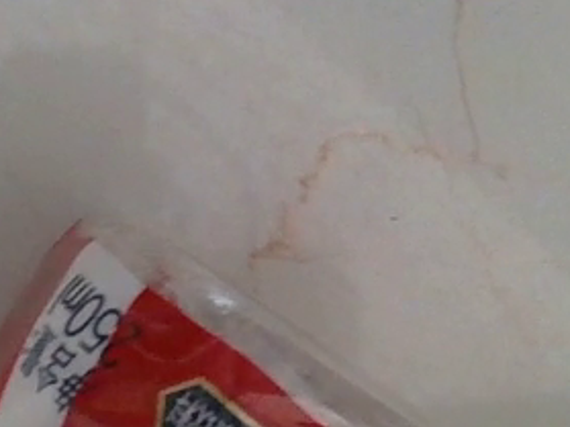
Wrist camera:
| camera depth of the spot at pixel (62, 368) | 7 cm. |
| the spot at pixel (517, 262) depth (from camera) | 14 cm. |
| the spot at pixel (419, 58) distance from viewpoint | 13 cm. |
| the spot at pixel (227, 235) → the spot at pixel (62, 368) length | 6 cm. |
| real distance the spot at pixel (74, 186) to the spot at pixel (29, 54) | 2 cm. |
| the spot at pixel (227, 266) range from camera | 13 cm. |
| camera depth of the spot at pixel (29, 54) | 12 cm. |
